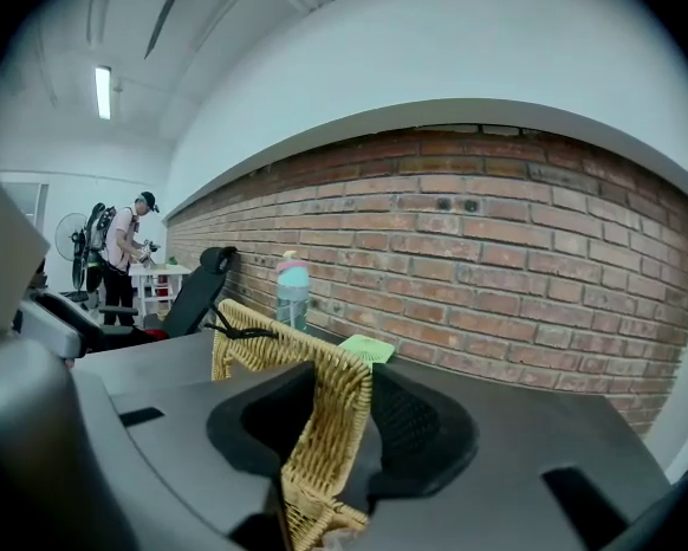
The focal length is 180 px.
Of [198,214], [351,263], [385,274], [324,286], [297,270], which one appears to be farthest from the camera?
[198,214]

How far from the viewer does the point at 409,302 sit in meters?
0.479

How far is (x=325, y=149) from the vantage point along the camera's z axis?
2.005ft

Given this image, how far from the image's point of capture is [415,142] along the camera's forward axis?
444mm

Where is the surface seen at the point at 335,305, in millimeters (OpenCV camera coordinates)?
(-31, 104, 608)

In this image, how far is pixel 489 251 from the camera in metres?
0.369

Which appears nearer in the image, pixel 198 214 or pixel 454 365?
pixel 454 365

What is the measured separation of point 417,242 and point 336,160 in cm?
42.3

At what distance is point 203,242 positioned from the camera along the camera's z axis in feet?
4.239

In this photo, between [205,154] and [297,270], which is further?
[205,154]

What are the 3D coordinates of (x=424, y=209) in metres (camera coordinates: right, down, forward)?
(0.221, -0.180, 0.449)

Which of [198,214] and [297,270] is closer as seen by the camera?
[297,270]

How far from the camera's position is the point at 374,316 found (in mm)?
535

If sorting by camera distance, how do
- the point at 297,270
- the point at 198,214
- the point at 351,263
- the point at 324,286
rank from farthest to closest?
the point at 198,214 > the point at 324,286 > the point at 351,263 > the point at 297,270

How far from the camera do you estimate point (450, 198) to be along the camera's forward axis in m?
0.412

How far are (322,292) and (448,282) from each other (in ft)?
1.349

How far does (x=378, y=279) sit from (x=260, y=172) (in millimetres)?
846

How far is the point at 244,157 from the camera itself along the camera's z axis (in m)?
0.685

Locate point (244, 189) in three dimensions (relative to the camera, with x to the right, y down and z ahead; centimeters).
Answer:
(-58.9, -50.6, 92.1)

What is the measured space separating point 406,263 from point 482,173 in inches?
12.81

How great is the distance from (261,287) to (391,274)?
62.9cm

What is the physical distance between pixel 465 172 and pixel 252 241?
93.7cm

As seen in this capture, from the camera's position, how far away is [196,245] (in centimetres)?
140.9
